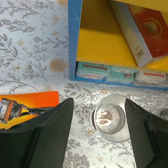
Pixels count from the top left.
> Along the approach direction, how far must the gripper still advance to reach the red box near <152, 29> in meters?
0.118 meters
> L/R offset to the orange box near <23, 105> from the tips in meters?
left by 0.166 meters
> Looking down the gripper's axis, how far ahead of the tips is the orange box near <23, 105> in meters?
0.072 meters
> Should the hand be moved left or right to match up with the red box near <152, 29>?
right
